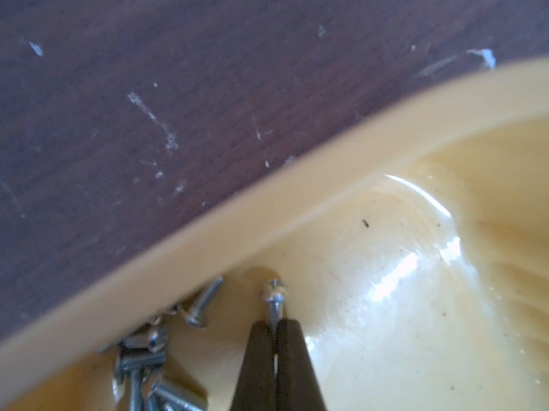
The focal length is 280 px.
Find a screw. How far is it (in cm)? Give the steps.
Pixel: (157, 384)
Edges: (144, 380), (207, 405)
Span in the image = sqrt((207 - 144)^2 + (405 - 380)^2) = 68 px
Physical span ≈ 2.4 cm
Depth = focal length * physical span / span in the image = 280 * 2.4 / 68 = 9.9 cm
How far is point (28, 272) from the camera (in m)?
0.096
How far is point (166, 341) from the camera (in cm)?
9.8
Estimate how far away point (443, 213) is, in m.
0.099
